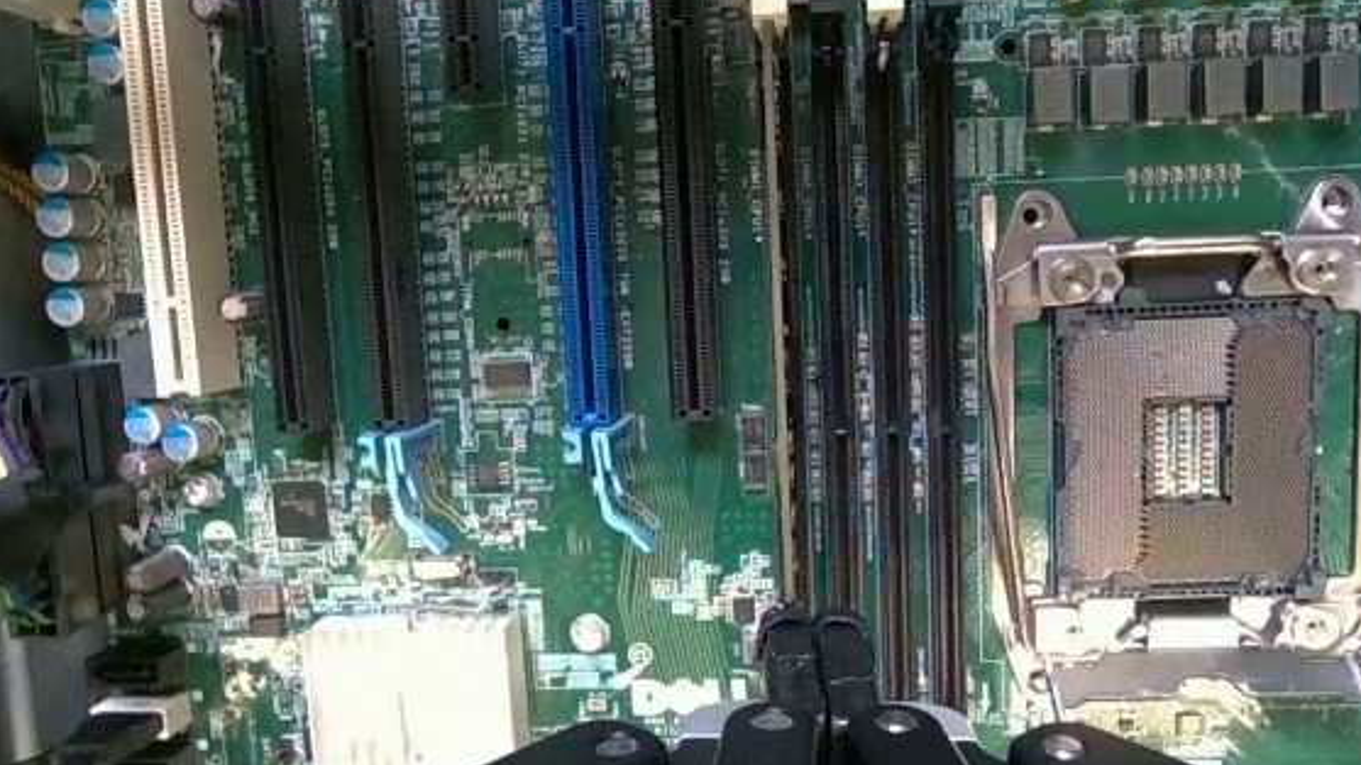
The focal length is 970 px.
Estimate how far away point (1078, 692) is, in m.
0.191
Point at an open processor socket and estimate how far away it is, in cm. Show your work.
Pixel: (1186, 446)
Endpoints: (1185, 237), (1196, 655)
Apparent size = sqrt((1196 - 1185)^2 + (655 - 237)^2) = 418 px
Actual size ≈ 8.2 cm
Distance = focal length * actual size / apparent size = 970 * 8.2 / 418 = 19.0 cm
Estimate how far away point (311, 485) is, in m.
0.203
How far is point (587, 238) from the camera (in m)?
0.186
